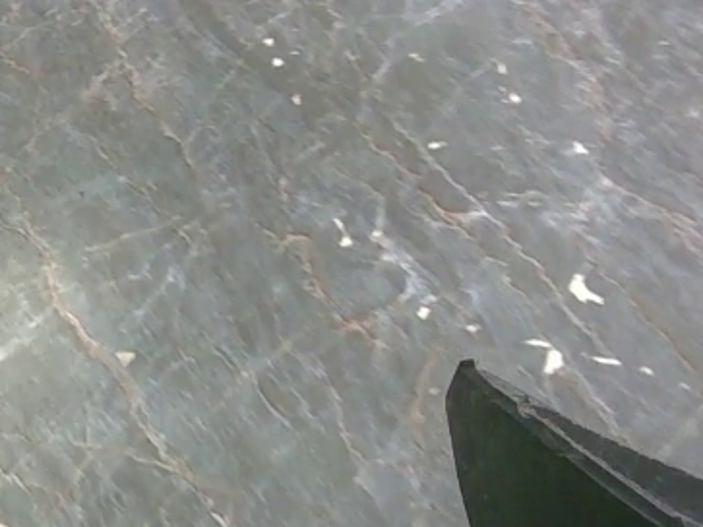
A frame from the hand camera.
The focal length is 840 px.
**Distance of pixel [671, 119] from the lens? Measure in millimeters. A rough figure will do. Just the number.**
295

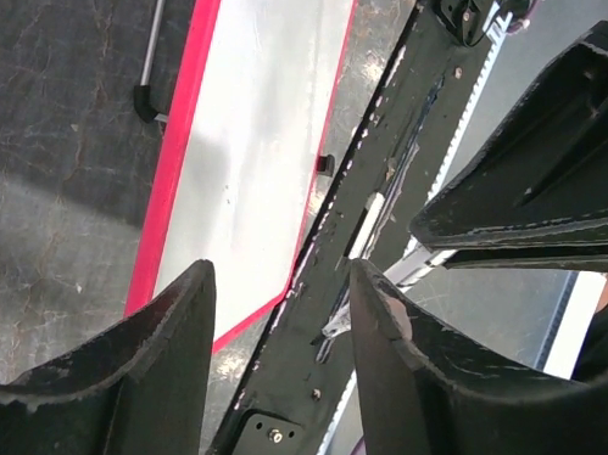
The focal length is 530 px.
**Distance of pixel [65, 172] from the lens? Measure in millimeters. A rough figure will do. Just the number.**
329

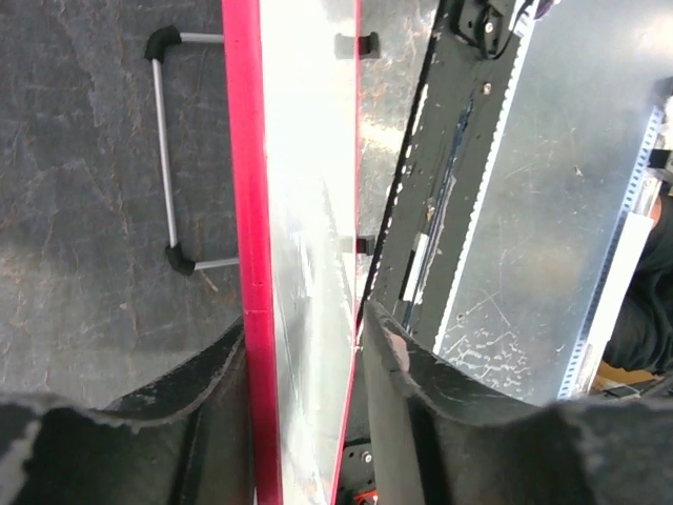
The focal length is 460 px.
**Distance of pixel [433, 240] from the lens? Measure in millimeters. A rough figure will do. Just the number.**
467

